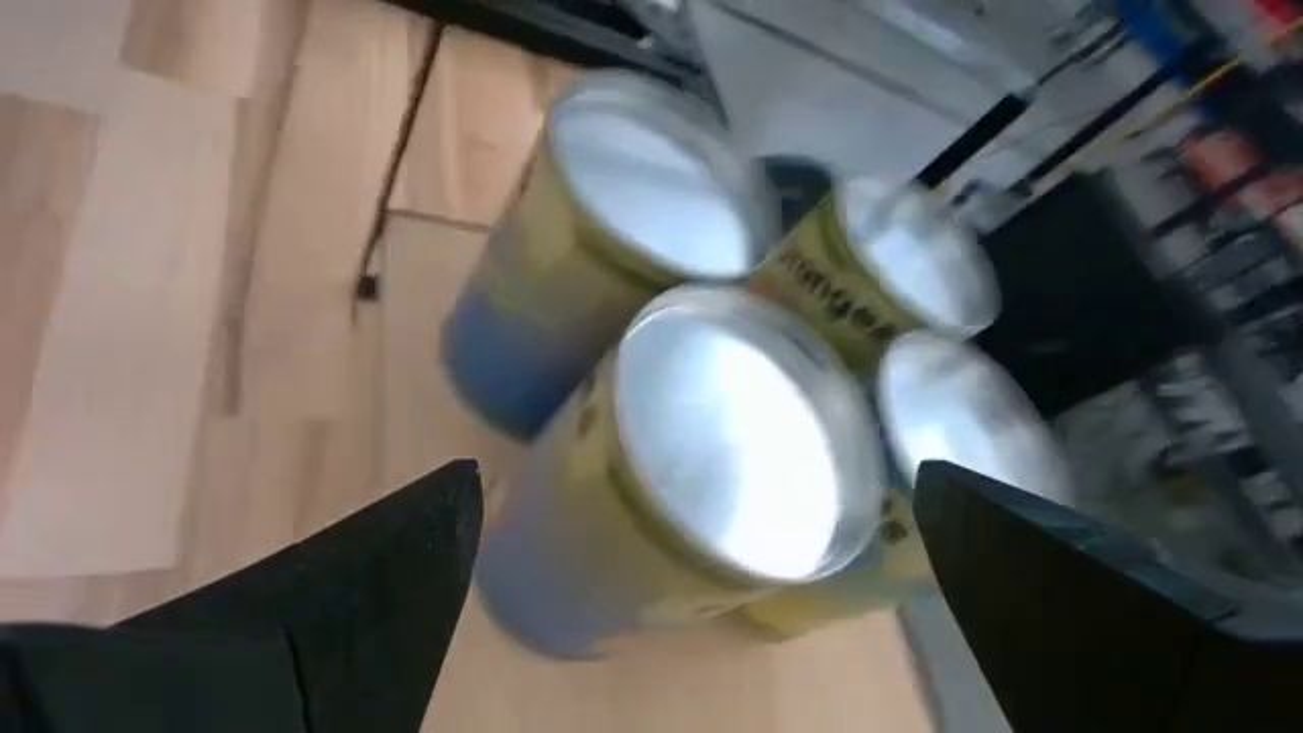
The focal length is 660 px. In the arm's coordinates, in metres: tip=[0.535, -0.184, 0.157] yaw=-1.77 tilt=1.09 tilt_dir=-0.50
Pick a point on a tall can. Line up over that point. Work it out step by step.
Tall can: pixel (880, 271)
Where the gripper would land: (653, 524)
Offset right in the picture: about 0.073 m
Offset up in the picture: about 0.093 m
Picture right, in the arm's axes = (cos(yaw), sin(yaw)) = (cos(-1.77), sin(-1.77)) = (-0.198, -0.980)
Picture up, in the arm's axes = (-sin(yaw), cos(yaw)) = (0.980, -0.198)
Move = offset right * picture right + offset up * picture up = 0.073 * (-0.198, -0.980) + 0.093 * (0.980, -0.198) = (0.077, -0.090) m
New position = tip + move = (0.535, -0.184) + (0.077, -0.090) = (0.612, -0.274) m
Length of the move = sqrt(0.077^2 + (-0.090)^2) = 0.118 m
Lined up before moving (within 0.02 m)? 0.118 >= 0.02, so no
